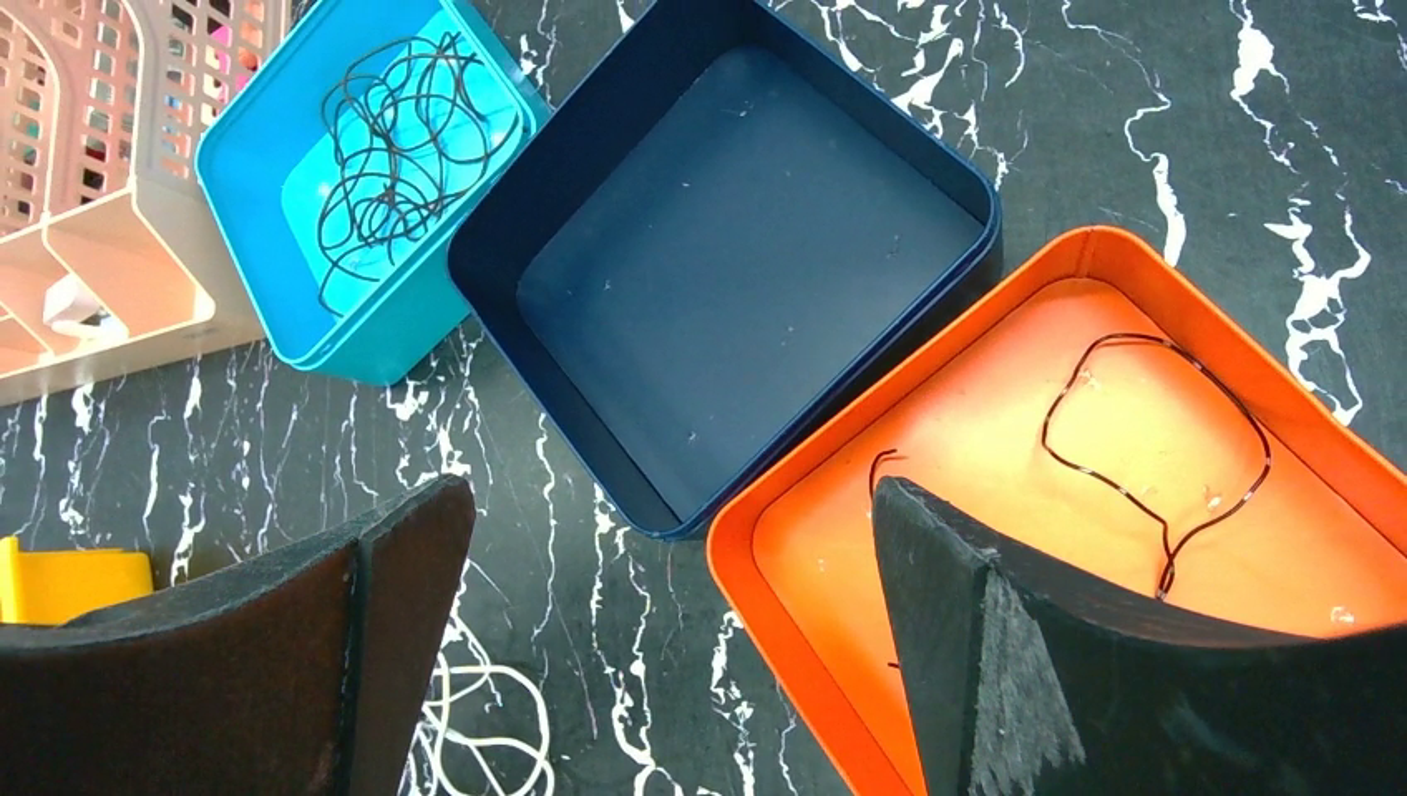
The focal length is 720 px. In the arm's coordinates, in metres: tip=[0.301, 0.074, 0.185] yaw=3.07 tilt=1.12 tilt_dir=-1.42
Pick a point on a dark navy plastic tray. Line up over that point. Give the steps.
Dark navy plastic tray: pixel (730, 224)
Where the gripper would land: (846, 519)
Offset right in the picture ≈ -0.048 m
Offset up in the picture ≈ 0.140 m
Picture right, in the arm's axes = (cos(yaw), sin(yaw)) = (cos(3.07), sin(3.07)) = (-0.997, 0.072)
Picture up, in the arm's axes = (-sin(yaw), cos(yaw)) = (-0.072, -0.997)
Move = offset right × picture right + offset up × picture up = -0.048 × (-0.997, 0.072) + 0.140 × (-0.072, -0.997) = (0.038, -0.143) m
New position = tip + move = (0.301, 0.074) + (0.038, -0.143) = (0.339, -0.069) m
Length of the move = √(0.038² + (-0.143)²) = 0.148 m
Lined up before moving (within 0.02 m)? 0.148 ≥ 0.02, so no
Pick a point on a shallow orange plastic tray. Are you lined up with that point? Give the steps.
Shallow orange plastic tray: pixel (1296, 571)
Where the gripper would land: (846, 519)
Offset right in the picture ≈ 0.153 m
Offset up in the picture ≈ -0.021 m
Picture right, in the arm's axes = (cos(yaw), sin(yaw)) = (cos(3.07), sin(3.07)) = (-0.997, 0.072)
Picture up, in the arm's axes = (-sin(yaw), cos(yaw)) = (-0.072, -0.997)
Move = offset right × picture right + offset up × picture up = 0.153 × (-0.997, 0.072) + (-0.021) × (-0.072, -0.997) = (-0.151, 0.032) m
New position = tip + move = (0.301, 0.074) + (-0.151, 0.032) = (0.150, 0.106) m
Length of the move = √((-0.151)² + 0.032²) = 0.154 m
Lined up (within 0.02 m)? 0.154 ≥ 0.02, so no
